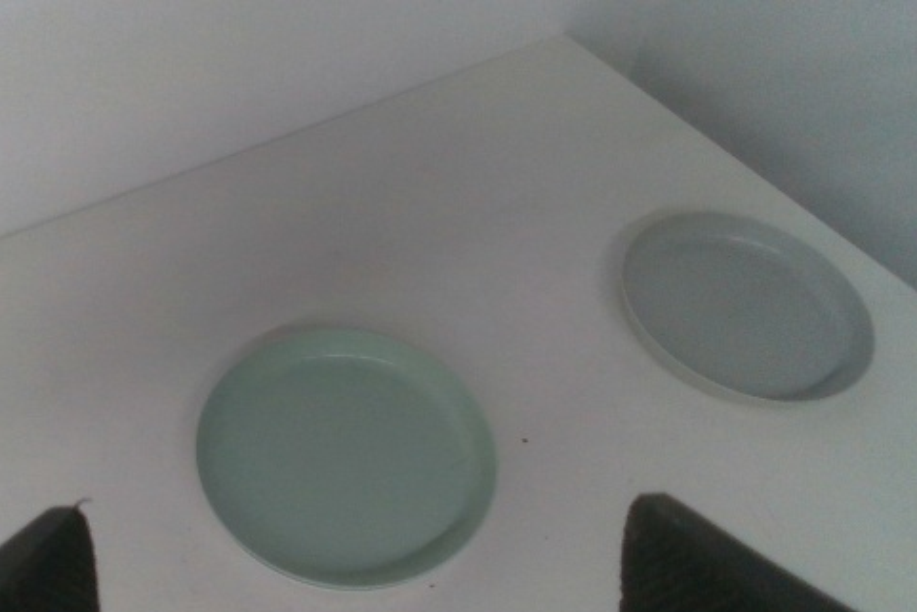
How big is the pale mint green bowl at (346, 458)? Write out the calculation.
Actual size ≈ 18.1 cm
Edge pixels: (199, 459), (494, 459)
Size in pixels = 494 − 199 = 295 px
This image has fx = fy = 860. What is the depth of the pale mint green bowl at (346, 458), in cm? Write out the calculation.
Distance from the camera = focal length × actual size / size in pixels = 860 × 18.1 / 295 = 52.8 cm
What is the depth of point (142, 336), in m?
0.600
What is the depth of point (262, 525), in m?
0.506
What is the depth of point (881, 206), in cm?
81.6
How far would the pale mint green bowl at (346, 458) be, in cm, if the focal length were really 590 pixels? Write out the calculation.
Distance from the camera = focal length × actual size / size in pixels = 590 × 18.1 / 295 = 36.2 cm
